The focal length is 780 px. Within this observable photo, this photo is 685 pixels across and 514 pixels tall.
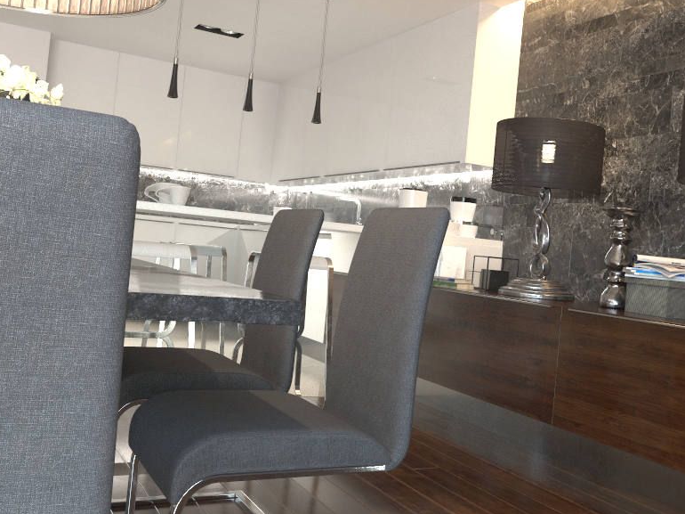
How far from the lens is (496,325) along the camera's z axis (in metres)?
3.88

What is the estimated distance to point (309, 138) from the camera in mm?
7329

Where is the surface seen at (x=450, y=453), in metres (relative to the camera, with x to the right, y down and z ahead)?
(0.47, 0.86, 3.43)

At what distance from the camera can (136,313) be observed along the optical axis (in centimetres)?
118

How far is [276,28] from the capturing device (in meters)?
6.10

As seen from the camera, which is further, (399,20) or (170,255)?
(399,20)

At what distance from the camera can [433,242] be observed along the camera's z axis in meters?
1.70

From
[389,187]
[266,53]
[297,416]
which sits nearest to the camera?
[297,416]

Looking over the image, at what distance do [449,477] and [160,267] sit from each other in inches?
62.1

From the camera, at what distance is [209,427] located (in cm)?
154

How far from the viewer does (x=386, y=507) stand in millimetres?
2653

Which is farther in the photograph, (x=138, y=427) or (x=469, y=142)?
(x=469, y=142)

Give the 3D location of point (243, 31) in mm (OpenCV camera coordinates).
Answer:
(-782, -1792, 6293)

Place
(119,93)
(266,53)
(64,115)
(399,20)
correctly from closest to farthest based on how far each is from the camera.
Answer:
(64,115) < (399,20) < (266,53) < (119,93)

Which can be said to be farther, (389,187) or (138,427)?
(389,187)

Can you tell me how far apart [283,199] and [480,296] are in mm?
4915

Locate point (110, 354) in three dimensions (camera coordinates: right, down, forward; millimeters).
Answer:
(-248, 104, 876)

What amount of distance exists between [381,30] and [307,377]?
2602mm

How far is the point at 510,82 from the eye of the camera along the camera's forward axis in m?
5.01

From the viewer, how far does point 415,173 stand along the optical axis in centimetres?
583

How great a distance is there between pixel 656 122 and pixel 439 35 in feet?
6.22

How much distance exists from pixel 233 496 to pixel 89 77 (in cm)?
574

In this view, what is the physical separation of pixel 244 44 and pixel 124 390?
5.07 m
